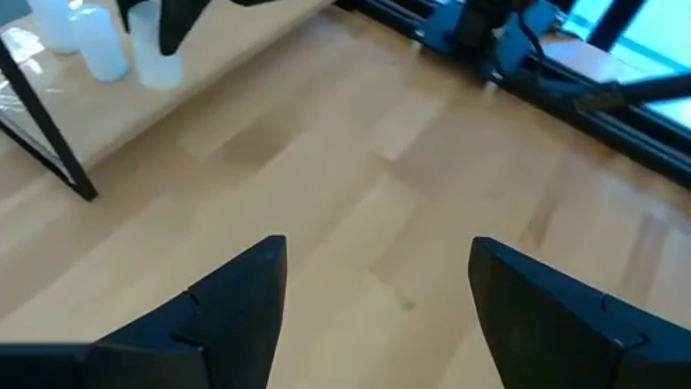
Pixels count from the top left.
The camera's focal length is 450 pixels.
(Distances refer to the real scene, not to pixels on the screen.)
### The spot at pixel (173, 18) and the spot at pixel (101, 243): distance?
about 7.6 inches

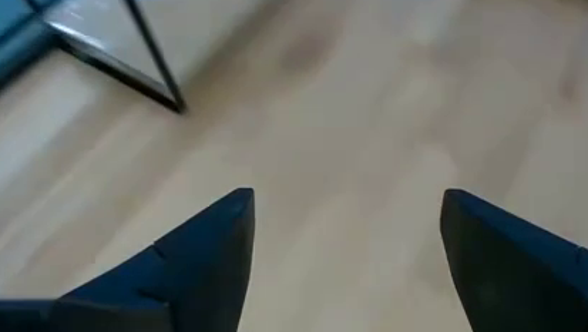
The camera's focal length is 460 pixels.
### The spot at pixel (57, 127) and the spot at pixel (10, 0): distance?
about 72.7 inches

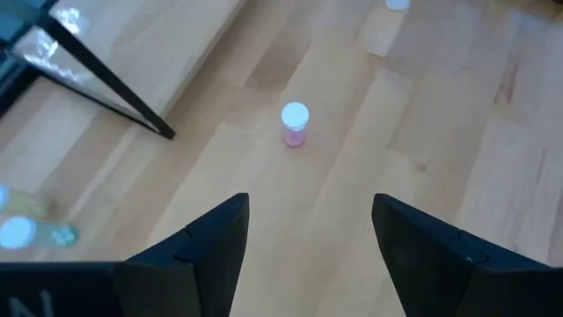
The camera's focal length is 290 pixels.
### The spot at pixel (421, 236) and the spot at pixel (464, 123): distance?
about 12.7 inches

